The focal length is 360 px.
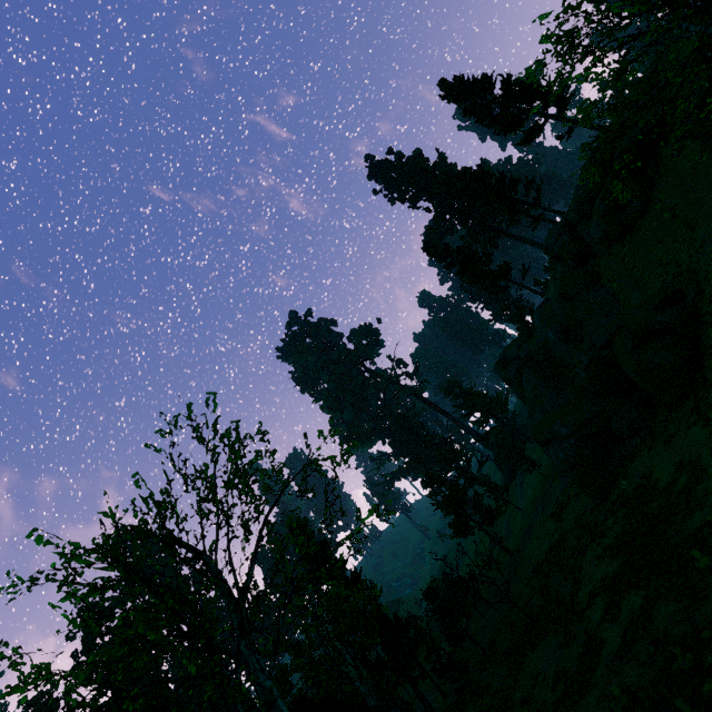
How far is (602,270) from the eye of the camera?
27.3m

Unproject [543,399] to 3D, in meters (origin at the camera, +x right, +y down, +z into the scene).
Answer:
(17.18, 4.03, 32.62)

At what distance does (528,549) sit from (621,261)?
82.6 ft

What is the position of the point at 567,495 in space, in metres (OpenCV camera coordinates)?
(16.32, 10.75, 27.41)

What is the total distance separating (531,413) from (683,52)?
1057 inches

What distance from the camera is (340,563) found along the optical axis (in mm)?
15867

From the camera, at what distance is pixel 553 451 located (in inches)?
902

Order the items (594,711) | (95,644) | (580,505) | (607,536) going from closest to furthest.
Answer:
(594,711), (607,536), (580,505), (95,644)

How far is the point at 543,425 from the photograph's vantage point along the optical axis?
78.8 feet

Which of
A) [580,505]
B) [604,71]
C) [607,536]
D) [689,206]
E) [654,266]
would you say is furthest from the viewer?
[580,505]

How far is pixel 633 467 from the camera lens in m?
19.0

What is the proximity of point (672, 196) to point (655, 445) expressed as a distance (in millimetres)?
14551

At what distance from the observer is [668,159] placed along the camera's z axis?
68.1 ft

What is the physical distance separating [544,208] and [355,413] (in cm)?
5083

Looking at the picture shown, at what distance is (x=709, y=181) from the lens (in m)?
18.8

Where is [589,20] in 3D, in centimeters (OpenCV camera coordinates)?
(591, -850, 902)

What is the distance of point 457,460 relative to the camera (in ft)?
209

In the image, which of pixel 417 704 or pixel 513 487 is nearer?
pixel 417 704

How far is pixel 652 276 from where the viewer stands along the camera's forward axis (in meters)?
22.9

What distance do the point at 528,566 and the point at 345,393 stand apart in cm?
4339

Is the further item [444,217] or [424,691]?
[444,217]

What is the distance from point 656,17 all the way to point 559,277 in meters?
24.2

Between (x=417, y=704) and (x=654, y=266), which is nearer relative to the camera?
(x=654, y=266)
